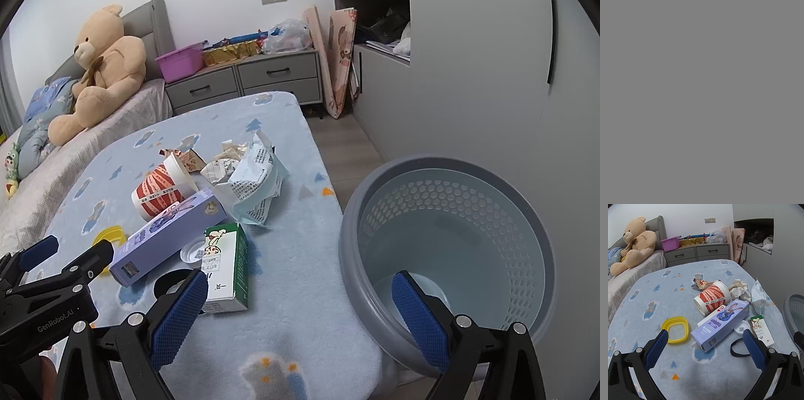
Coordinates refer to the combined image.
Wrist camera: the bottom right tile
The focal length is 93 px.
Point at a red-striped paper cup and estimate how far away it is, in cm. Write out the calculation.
Pixel: (712, 298)
Endpoints: (706, 287), (717, 307)
Span in pixels = sqrt((717 - 706)^2 + (307 - 287)^2) = 23 px
Physical span ≈ 5.9 cm
Distance = focal length * physical span / span in pixels = 93 * 5.9 / 23 = 23.9 cm
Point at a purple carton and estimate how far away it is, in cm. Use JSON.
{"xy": [720, 324], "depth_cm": 18.1}
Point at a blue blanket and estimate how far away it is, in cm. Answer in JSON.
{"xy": [660, 297], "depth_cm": 33.1}
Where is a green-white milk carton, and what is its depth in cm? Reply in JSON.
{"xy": [761, 329], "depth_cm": 17.2}
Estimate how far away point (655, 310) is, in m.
0.284
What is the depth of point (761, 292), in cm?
22.1
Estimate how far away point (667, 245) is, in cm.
96.9
